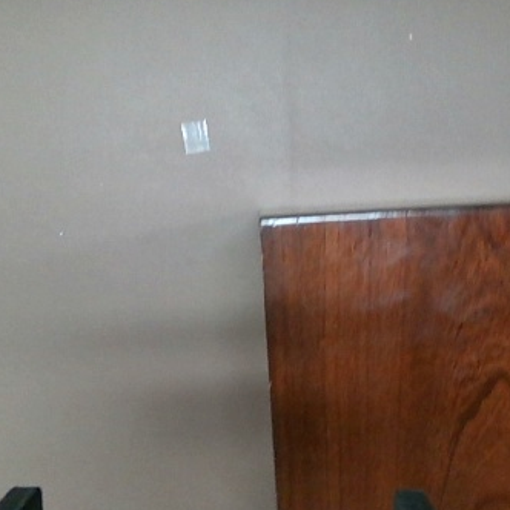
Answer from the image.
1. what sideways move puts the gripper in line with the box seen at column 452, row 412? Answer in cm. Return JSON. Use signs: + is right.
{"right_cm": 14}
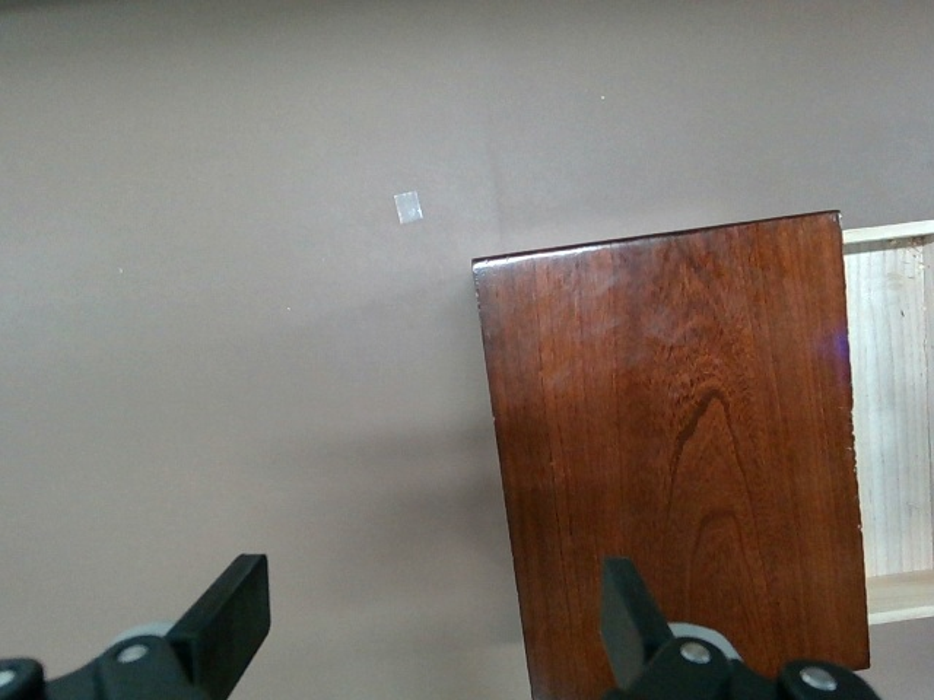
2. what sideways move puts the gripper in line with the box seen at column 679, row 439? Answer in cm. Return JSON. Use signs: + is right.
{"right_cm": 16}
